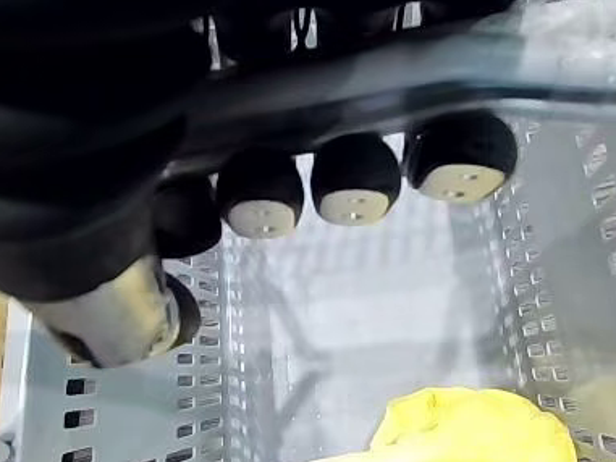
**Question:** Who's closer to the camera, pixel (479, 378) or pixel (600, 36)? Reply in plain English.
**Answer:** Pixel (600, 36) is closest.

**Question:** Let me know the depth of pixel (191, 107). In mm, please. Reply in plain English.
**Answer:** Pixel (191, 107) sits about 83 mm away.

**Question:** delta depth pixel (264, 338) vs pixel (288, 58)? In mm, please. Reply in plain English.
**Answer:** Pixel (264, 338) sits 285 mm further back.

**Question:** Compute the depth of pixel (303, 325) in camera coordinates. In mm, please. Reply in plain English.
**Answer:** 367 mm from the camera.

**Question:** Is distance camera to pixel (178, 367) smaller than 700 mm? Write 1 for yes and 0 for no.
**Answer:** 1

